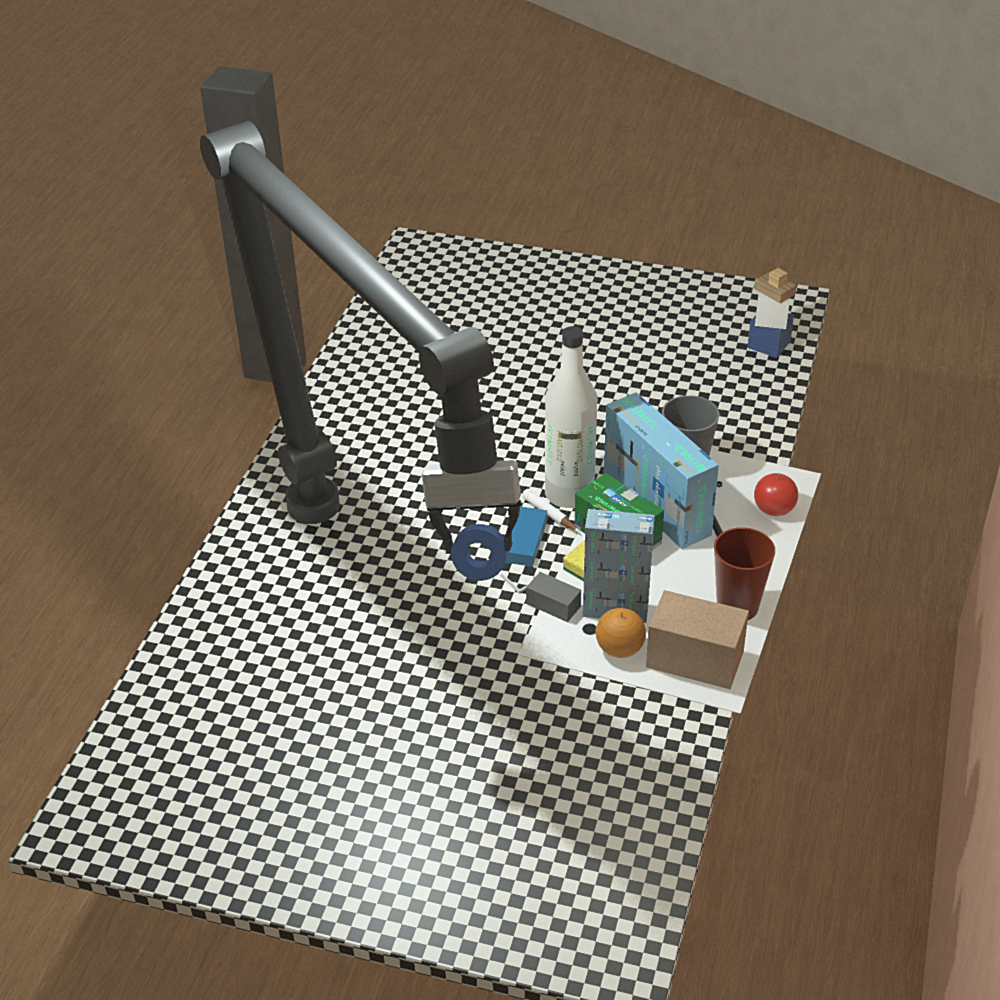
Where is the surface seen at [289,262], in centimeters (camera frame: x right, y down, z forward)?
(-49.8, -56.2, 377.9)

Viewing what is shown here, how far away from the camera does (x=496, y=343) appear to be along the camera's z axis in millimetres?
2745

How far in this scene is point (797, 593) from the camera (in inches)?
133.21

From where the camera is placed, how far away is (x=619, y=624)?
2159mm

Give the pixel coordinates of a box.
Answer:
[661, 467]

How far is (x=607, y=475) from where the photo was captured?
237.8cm

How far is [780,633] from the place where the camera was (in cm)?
329.8

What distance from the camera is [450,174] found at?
15.373 ft

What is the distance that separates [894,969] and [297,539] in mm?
1266

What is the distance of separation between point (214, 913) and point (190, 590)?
1.807 ft

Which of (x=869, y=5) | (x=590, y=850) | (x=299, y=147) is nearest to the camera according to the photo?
(x=590, y=850)

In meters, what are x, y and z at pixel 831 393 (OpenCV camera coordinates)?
(0.808, -0.259, 3.889)

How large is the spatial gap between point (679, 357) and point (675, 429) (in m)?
0.393

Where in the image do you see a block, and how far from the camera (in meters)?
(553, 596), 2.240 meters

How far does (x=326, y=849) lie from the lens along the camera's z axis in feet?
6.463

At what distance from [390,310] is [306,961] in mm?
1330

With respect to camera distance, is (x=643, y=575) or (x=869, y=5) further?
(x=869, y=5)

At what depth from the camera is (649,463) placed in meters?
2.342

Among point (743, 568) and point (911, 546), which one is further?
point (911, 546)
